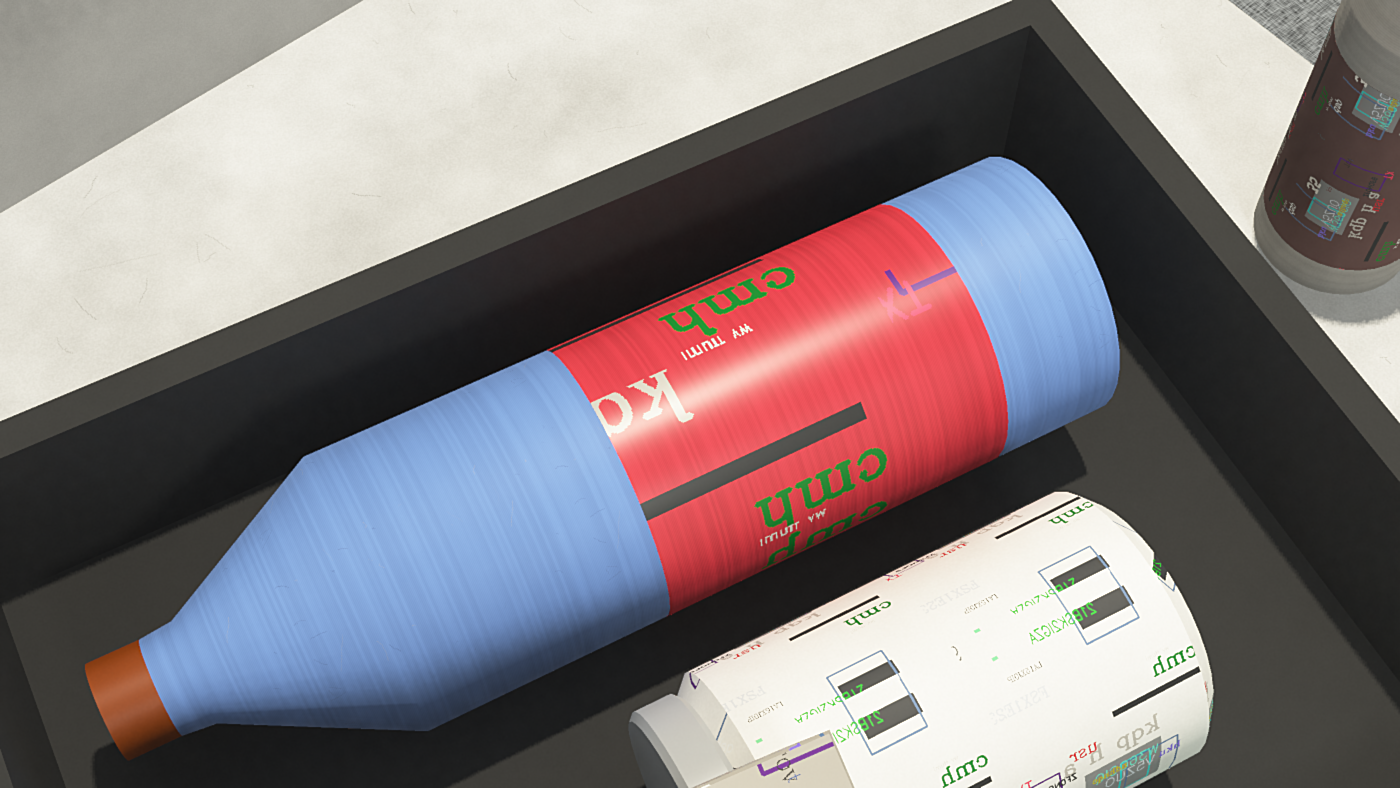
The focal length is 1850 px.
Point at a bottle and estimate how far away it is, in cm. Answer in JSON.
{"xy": [636, 469], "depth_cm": 51.5}
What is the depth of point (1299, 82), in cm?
69.4
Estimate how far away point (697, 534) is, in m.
0.52
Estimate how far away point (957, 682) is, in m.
0.48
